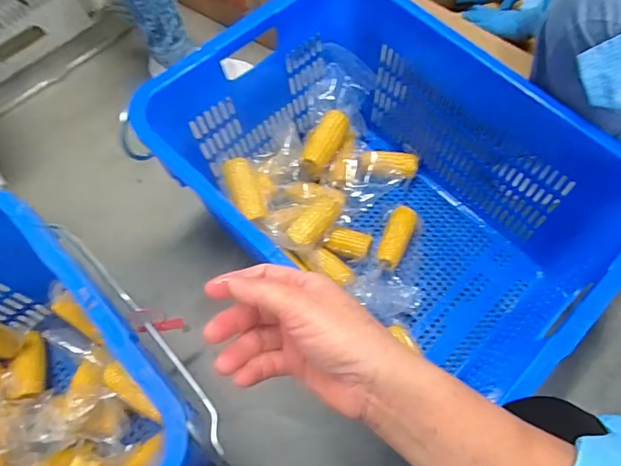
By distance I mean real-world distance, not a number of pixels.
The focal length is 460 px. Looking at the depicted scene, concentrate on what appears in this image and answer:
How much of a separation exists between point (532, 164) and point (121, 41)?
921 millimetres

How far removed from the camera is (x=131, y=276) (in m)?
0.964

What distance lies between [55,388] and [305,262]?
0.444 m

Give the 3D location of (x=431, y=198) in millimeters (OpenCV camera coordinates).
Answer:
(235, -66, 884)

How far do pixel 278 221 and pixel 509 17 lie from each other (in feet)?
1.918

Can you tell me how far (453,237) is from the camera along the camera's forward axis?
84.0 cm

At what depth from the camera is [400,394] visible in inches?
10.19

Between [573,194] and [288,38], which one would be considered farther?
[288,38]

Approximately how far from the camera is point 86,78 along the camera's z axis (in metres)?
1.069

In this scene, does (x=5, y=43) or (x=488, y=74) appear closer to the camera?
(x=488, y=74)

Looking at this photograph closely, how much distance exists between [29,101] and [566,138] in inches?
40.17

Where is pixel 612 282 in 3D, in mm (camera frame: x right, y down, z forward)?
(340, 55, 489)

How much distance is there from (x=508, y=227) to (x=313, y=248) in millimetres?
353

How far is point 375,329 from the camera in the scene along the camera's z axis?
27.1 centimetres

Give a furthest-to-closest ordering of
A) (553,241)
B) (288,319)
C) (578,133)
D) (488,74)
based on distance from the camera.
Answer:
(553,241), (488,74), (578,133), (288,319)

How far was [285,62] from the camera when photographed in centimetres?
77.2

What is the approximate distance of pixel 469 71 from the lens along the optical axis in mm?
676

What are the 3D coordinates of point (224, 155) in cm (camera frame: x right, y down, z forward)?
(-14.3, -12.9, 81.8)

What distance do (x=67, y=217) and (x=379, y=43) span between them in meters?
0.679

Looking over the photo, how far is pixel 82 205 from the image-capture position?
98.3 centimetres

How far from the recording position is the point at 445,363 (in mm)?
741

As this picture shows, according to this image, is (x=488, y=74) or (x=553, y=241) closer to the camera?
(x=488, y=74)

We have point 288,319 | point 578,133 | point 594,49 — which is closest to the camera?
point 288,319
